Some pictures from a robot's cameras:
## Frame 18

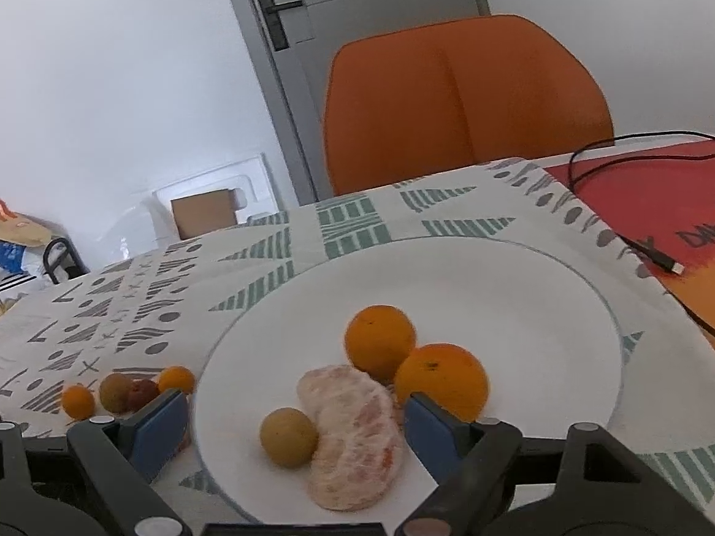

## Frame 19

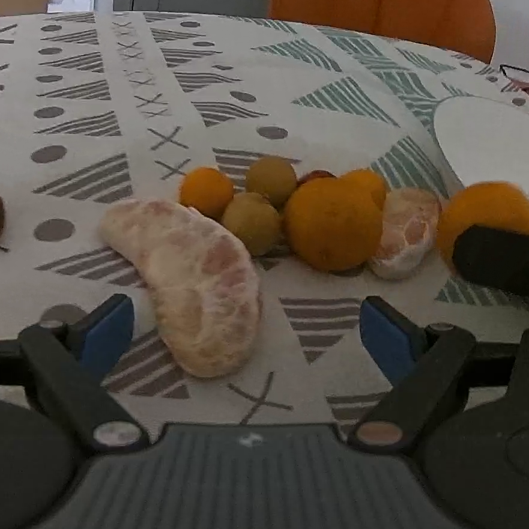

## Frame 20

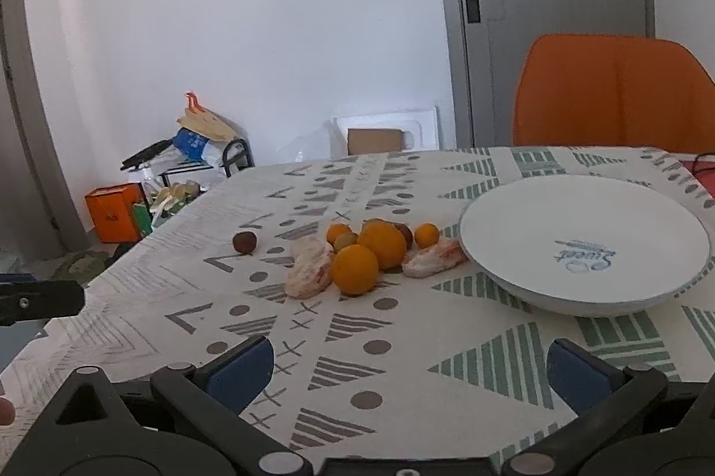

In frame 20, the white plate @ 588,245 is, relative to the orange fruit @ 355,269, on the right.
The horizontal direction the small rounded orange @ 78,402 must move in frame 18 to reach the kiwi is right.
